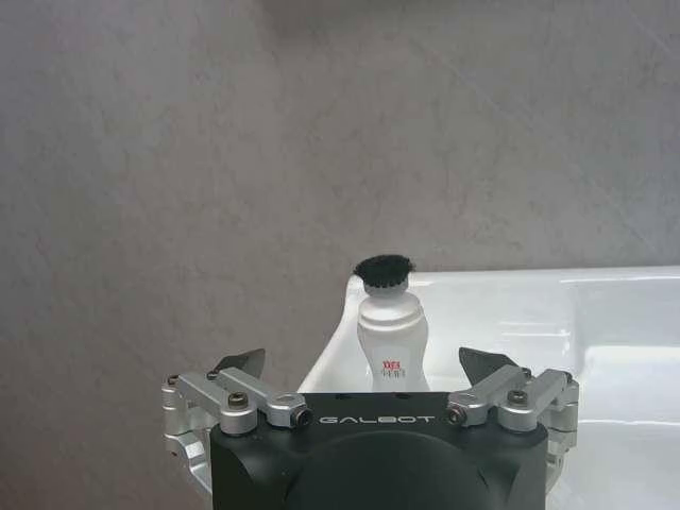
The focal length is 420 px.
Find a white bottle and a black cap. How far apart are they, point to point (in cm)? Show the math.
White bottle: pixel (393, 323), depth ≈ 23.2 cm
Black cap: pixel (384, 271), depth ≈ 23.3 cm
Offset across the image ≈ 2.9 cm
Depth offset = 23.3 - 23.2 = 0.1 cm
Distance = √(offset across the image² + depth offset²) = √(2.9² + 0.1²) = 2.9 cm
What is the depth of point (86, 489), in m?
0.787
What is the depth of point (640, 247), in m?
0.363
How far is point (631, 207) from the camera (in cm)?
35.6
